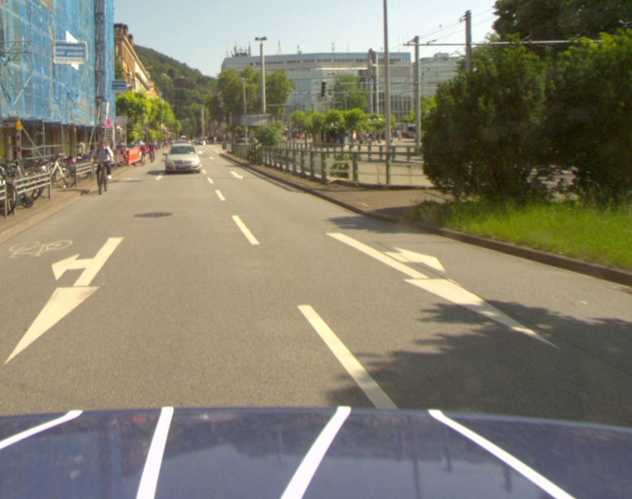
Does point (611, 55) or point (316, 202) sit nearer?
point (611, 55)

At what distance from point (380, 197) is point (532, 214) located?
491 centimetres

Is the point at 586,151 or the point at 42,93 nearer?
the point at 586,151

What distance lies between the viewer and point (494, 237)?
8815mm

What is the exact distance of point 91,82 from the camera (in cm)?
3098

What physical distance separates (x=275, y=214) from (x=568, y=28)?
2759cm

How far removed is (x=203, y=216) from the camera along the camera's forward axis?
11.2m

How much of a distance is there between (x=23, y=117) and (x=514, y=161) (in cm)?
1687

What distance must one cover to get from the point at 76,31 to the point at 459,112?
2451cm

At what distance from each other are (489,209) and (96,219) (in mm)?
7648

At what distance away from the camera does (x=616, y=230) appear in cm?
833

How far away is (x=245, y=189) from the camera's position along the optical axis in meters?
17.4

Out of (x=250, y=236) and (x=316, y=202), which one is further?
(x=316, y=202)

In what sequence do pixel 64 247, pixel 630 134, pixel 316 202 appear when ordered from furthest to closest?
pixel 316 202 > pixel 630 134 > pixel 64 247

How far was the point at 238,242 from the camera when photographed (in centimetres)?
849

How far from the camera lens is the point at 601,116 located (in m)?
10.0

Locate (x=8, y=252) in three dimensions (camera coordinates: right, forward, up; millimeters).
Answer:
(-5003, 7761, -168)

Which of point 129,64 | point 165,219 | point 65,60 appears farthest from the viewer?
point 129,64

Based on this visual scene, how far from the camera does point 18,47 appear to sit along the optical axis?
16.8m

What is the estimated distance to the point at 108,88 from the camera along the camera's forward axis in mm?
33577

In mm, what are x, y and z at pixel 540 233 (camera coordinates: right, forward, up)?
(2909, 8462, 306)

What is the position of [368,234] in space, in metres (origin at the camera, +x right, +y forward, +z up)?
(0.79, 9.80, 0.29)

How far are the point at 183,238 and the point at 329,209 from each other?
5086mm
